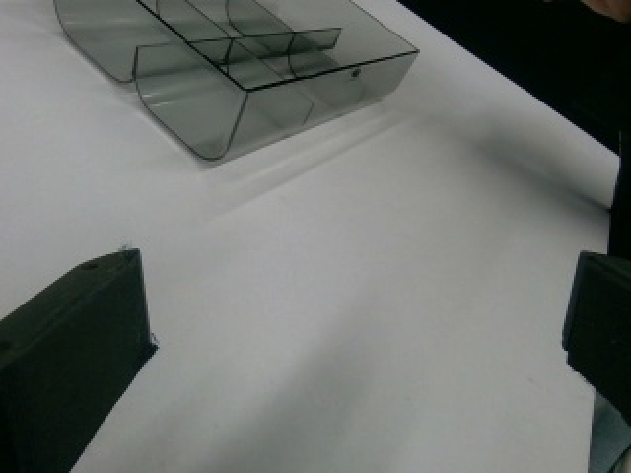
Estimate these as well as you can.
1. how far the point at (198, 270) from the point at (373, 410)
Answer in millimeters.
Approx. 81 millimeters.
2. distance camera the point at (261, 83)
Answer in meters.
Approx. 0.264 meters.
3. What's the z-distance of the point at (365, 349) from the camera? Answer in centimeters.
Approx. 16.6 centimeters.
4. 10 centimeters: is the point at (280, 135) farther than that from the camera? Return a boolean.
True
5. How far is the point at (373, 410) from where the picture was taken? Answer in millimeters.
Approx. 151 millimeters.
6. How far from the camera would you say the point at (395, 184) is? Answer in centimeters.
Approx. 25.4 centimeters.
